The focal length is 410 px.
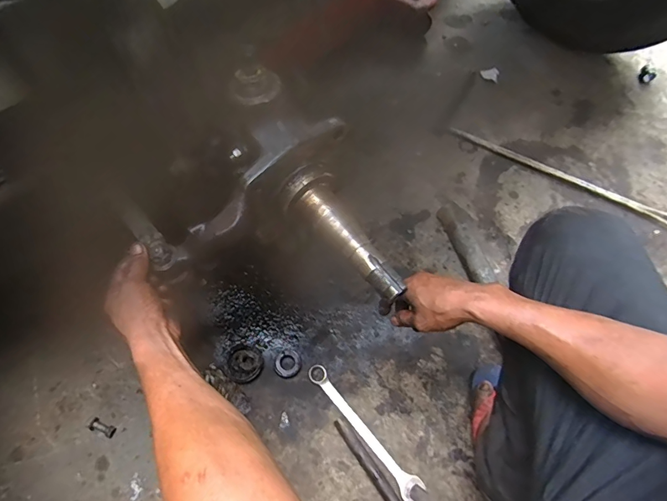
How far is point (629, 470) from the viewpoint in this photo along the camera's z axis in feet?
1.299

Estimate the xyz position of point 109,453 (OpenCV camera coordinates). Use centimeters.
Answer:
(-38.5, 34.8, 67.0)

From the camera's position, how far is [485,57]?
1.212 metres

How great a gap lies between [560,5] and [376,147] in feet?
2.235

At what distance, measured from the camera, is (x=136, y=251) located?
0.478m

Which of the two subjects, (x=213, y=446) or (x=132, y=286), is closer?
(x=213, y=446)

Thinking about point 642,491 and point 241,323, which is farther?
point 241,323

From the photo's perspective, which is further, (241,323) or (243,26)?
(241,323)

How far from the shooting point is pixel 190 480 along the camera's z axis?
11.14 inches

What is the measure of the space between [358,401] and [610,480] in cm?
41.8

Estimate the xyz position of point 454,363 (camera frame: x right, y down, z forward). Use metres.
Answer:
(0.233, 0.219, 0.806)

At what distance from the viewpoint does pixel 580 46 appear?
1.233m

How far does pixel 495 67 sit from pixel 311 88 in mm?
566

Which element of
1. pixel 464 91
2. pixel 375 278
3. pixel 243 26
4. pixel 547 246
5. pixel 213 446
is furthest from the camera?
pixel 464 91

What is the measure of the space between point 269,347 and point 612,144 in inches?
39.52

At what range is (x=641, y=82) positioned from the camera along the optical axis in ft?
3.964

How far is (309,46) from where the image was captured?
2.150 feet

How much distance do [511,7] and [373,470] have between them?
136.8cm

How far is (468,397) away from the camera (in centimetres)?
77.4

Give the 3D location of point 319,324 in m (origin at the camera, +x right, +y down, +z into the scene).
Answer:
(-0.030, 0.150, 0.821)

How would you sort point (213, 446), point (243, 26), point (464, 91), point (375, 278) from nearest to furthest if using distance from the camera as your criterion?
point (213, 446)
point (375, 278)
point (243, 26)
point (464, 91)

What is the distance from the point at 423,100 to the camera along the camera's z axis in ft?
3.621

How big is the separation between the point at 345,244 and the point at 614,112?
1.127 m
